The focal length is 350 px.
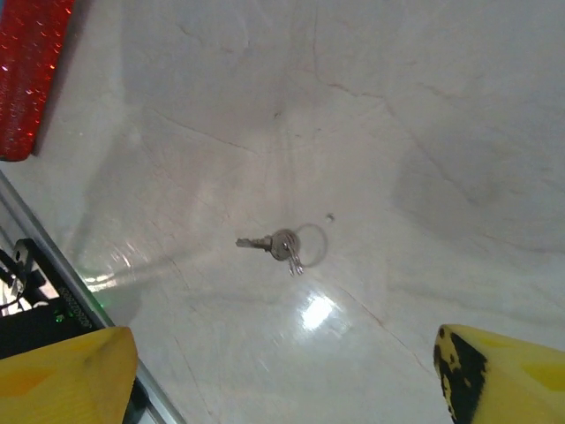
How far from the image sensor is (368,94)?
0.159 meters

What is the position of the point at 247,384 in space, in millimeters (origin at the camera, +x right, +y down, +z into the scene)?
(-18, 102, 205)

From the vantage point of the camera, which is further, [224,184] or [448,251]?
[224,184]

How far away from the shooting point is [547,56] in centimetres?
12.5

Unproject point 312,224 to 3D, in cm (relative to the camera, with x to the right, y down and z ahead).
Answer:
(1.8, 0.6, 17.7)

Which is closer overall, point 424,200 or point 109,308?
point 424,200

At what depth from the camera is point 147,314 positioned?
0.247m

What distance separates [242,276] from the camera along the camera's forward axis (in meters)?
0.202

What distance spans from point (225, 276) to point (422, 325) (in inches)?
4.37

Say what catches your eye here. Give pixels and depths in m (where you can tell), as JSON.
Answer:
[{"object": "bench", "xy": [424, 132], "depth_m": 0.148}, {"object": "thin ring", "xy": [311, 243]}, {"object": "key", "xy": [263, 243], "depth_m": 0.192}]

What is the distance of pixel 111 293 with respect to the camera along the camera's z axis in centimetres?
26.7

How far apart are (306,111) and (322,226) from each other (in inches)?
2.30

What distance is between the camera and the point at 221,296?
0.692 ft

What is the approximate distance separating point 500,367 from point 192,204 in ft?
0.599

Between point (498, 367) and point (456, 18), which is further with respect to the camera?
point (456, 18)

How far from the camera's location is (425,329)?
0.153 meters

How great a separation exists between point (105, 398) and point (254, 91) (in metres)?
0.158

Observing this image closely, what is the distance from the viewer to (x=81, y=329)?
0.277 m
